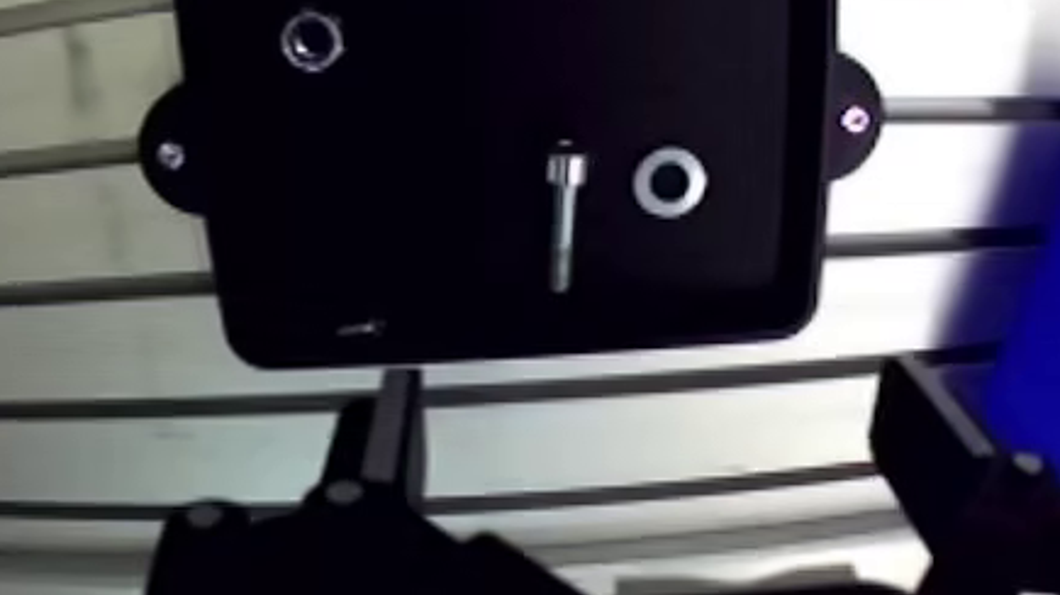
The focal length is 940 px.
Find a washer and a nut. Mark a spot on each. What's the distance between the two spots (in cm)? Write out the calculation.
Washer: pixel (666, 184), depth ≈ 29.9 cm
Nut: pixel (310, 42), depth ≈ 27.3 cm
Offset across the image ≈ 11.8 cm
Depth offset = 29.9 − 27.3 = 2.6 cm
Total distance = √(offset across the image² + depth offset²) = √(11.8² + 2.6²) = 12.1 cm
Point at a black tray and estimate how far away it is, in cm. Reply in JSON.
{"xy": [437, 108], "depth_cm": 28.7}
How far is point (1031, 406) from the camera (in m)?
0.31
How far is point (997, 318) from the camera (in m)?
0.33
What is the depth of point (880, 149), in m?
0.30
